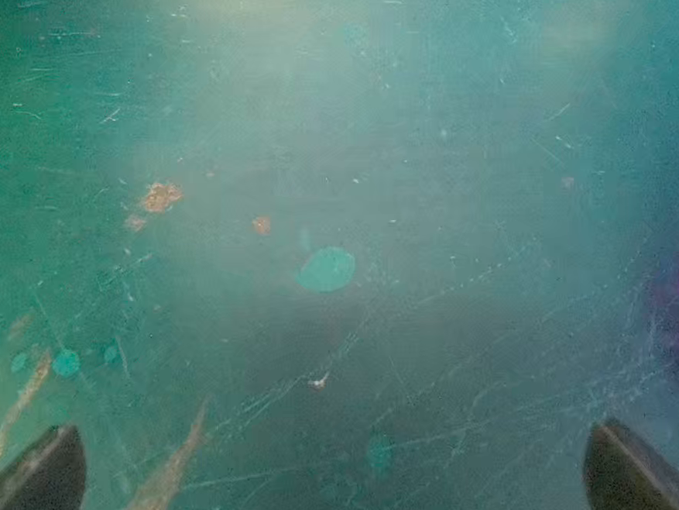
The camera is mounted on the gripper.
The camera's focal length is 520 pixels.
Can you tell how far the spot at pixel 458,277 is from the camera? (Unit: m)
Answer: 0.182 m
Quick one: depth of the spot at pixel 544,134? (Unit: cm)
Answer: 20.8 cm
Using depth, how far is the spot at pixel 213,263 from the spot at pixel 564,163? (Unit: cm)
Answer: 13.6 cm
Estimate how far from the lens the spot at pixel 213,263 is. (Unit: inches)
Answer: 7.2 in
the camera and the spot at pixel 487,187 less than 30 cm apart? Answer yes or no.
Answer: Yes
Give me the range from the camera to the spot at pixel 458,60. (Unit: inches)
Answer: 8.9 in
